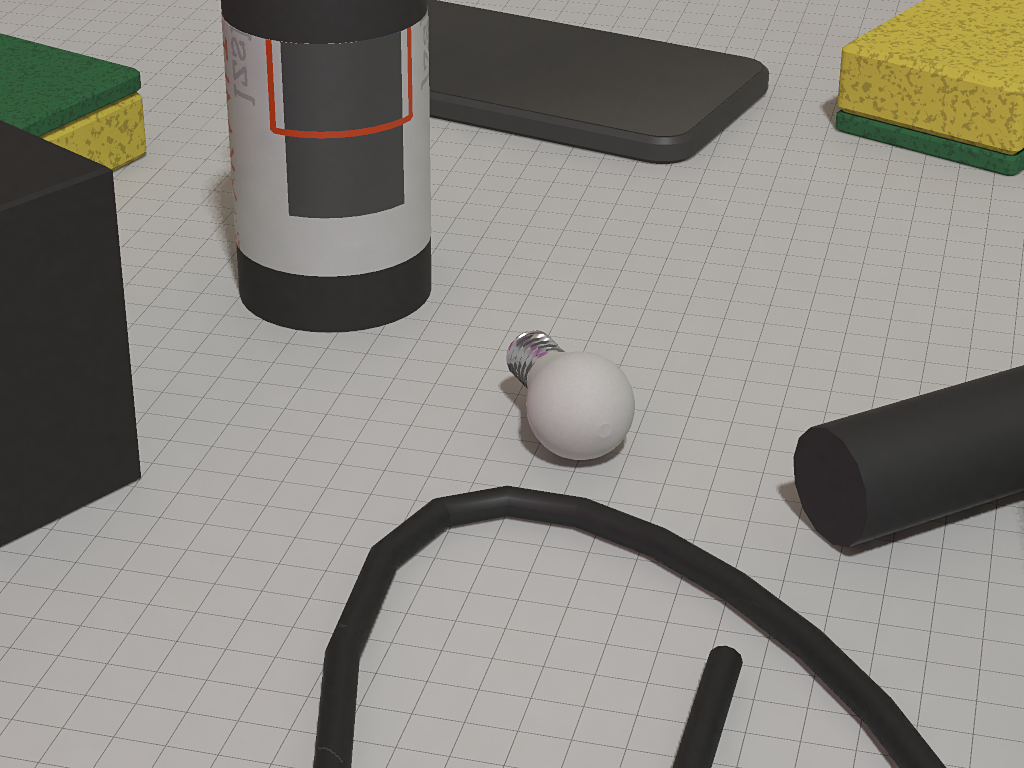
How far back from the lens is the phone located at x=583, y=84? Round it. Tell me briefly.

63 centimeters or so.

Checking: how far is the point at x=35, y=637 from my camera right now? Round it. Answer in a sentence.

The depth is 40 centimeters.

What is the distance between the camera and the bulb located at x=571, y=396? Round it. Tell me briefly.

Approximately 45 centimeters.

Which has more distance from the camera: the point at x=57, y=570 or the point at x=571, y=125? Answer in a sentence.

The point at x=571, y=125 is farther.

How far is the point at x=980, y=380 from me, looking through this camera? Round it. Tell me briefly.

Close to 44 centimeters.

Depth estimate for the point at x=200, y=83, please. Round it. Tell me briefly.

Close to 65 centimeters.

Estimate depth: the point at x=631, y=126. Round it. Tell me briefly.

60 centimeters or so.

